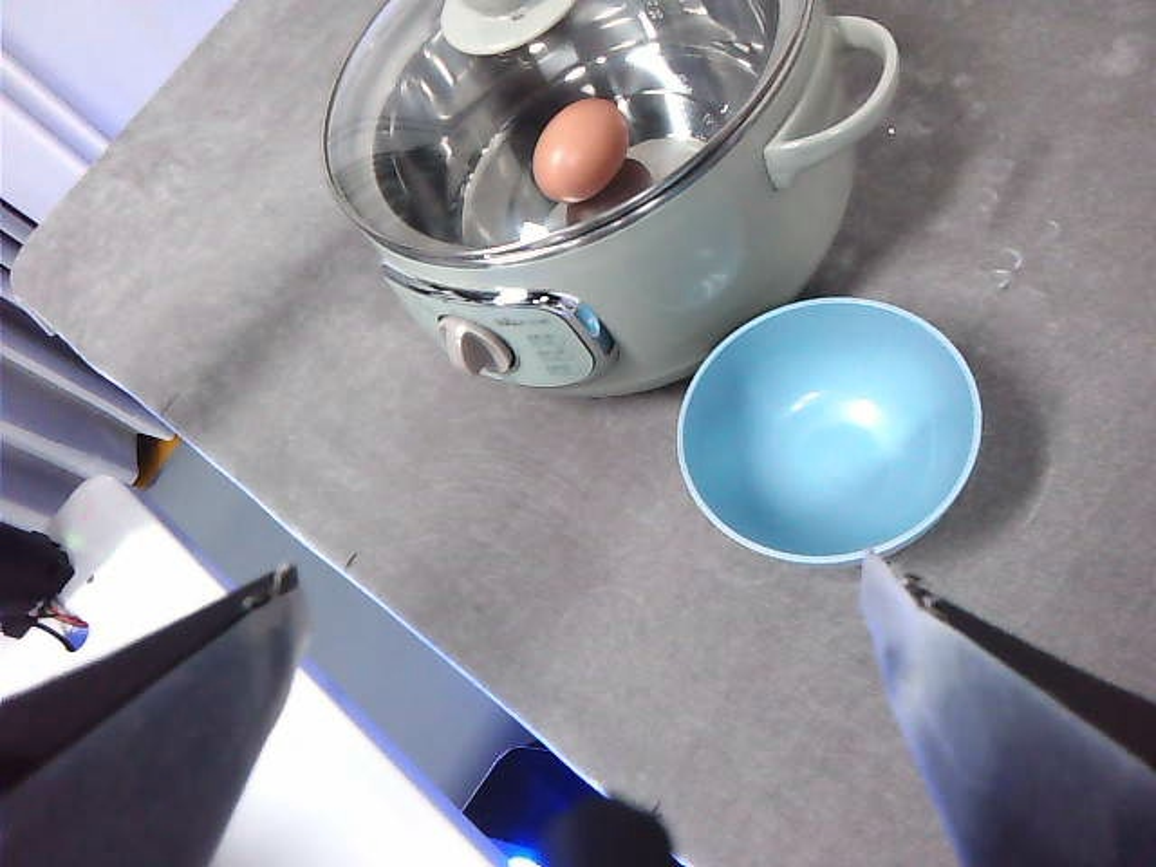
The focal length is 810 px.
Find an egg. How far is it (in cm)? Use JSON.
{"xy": [582, 149], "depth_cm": 42.0}
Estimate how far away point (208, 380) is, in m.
0.575
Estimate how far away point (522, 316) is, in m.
0.354
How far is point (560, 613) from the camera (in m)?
0.405
